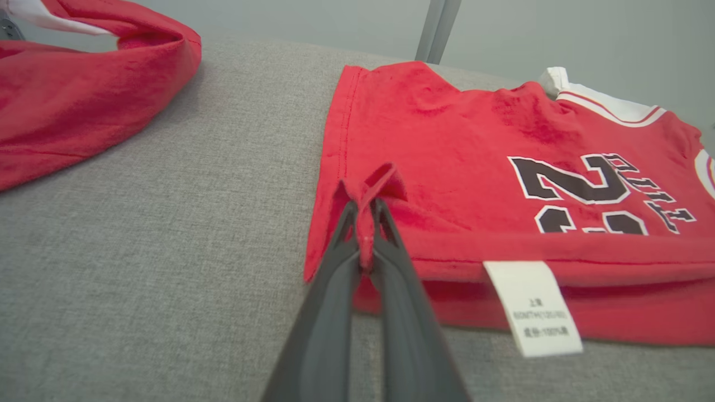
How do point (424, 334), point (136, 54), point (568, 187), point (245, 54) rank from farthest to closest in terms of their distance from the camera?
point (245, 54)
point (568, 187)
point (136, 54)
point (424, 334)

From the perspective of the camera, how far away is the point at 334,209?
0.147 metres

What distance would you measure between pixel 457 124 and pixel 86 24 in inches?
10.34

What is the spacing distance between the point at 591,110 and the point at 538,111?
9.4 centimetres

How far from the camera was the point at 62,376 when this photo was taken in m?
0.096

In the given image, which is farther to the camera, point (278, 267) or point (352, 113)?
point (352, 113)

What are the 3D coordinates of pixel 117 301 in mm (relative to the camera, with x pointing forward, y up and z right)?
(115, -48, -105)

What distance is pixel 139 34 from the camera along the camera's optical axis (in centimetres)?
16.7

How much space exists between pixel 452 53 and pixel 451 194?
0.624 meters

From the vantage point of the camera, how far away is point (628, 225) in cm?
17.7

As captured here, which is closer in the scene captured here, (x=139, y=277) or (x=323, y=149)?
(x=139, y=277)

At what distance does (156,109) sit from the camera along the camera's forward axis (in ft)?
0.583

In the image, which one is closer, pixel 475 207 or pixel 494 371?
pixel 494 371

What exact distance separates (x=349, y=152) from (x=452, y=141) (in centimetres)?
8.8

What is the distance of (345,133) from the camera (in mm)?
202

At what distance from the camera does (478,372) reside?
0.391 feet

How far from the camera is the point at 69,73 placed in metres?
0.142

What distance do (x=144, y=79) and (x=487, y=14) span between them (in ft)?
2.301

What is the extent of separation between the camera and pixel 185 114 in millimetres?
198

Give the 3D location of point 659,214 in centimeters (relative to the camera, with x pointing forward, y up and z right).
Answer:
(18.5, -1.6, 21.7)

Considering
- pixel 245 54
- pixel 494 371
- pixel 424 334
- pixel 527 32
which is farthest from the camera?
pixel 527 32

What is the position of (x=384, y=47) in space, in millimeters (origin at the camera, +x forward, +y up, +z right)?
(650, 347, 65)

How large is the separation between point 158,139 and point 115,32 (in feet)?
0.221
